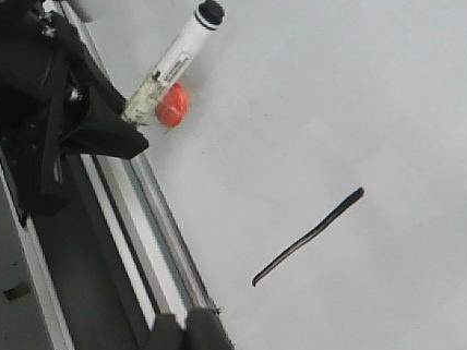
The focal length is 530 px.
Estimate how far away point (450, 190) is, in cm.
21.1
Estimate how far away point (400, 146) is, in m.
0.226
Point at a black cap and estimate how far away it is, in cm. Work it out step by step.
Pixel: (212, 11)
Edges: (203, 3), (222, 22)
Apparent span = sqrt((222 - 203)**2 + (22 - 3)**2) = 27 px
True span ~ 1.4 cm
Distance from the camera = focal length * true span / apparent span = 530 * 1.4 / 27 = 27.5 cm
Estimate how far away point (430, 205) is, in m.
0.219
